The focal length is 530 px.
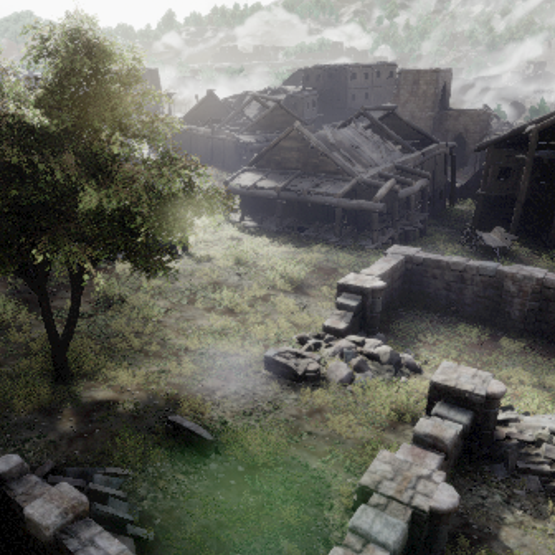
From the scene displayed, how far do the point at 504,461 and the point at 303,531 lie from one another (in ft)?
19.1

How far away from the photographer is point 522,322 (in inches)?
878

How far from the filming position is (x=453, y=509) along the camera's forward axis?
10032mm

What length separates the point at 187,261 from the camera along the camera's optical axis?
2487cm

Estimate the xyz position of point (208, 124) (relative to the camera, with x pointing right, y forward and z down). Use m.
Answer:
(-7.36, 54.38, -15.79)

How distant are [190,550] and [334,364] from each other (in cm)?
856

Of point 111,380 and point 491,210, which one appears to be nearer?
point 111,380

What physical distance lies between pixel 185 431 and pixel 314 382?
5264 millimetres

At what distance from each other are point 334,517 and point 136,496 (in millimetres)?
4237

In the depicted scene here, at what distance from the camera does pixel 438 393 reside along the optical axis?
14158mm

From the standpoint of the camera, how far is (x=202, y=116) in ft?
199

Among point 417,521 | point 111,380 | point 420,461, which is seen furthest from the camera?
point 111,380

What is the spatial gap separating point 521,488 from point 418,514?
184 inches

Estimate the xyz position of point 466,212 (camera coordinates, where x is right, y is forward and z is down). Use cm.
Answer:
(1590, 4809, -558)

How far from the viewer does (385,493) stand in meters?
10.2

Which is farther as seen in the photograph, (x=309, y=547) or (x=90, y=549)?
(x=309, y=547)

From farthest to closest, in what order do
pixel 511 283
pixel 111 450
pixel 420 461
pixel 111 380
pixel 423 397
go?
pixel 511 283 → pixel 423 397 → pixel 111 380 → pixel 111 450 → pixel 420 461

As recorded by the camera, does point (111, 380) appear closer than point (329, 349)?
Yes

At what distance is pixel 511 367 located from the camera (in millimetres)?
18942

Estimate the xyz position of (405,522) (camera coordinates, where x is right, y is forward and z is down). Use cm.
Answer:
(216, 950, 427)

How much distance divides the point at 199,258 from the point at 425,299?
10.6 meters

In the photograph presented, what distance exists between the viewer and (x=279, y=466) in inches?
501

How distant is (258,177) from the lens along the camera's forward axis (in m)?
36.6
